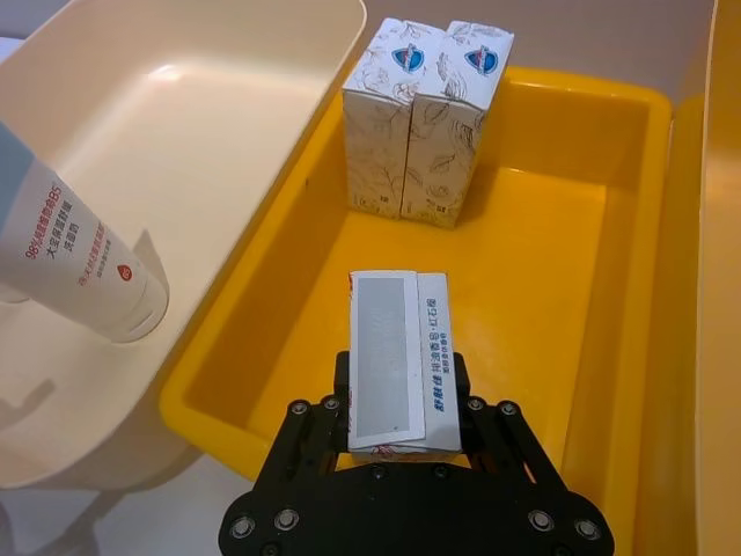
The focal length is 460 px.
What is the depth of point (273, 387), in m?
0.254
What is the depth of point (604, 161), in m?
0.277
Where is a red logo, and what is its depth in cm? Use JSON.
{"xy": [124, 269], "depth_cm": 25.2}
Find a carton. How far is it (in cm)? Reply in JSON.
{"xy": [454, 97], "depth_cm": 20.7}
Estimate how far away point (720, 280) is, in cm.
25.6
